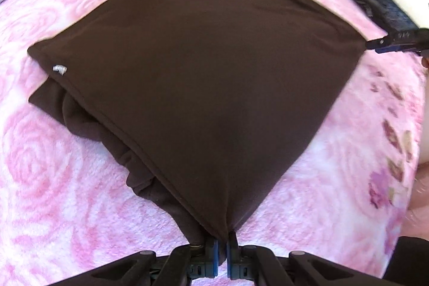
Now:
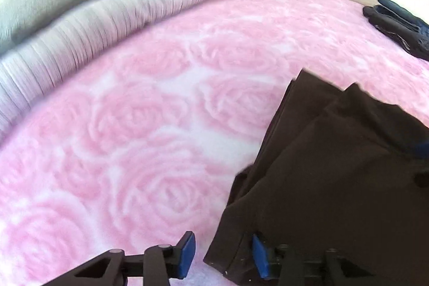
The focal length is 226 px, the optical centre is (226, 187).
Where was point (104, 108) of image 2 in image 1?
out of view
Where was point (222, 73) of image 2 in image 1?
out of view
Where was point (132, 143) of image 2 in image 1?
out of view
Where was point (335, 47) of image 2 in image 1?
out of view
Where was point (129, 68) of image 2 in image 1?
out of view
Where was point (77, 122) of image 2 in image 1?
out of view
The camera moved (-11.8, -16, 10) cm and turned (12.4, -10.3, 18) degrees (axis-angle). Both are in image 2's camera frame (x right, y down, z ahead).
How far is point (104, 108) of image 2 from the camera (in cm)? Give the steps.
Match in image 1: out of view, so can't triangulate
Depth ~ 22.8 cm
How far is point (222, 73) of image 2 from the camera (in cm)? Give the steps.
Match in image 1: out of view, so can't triangulate
Depth ~ 25.8 cm
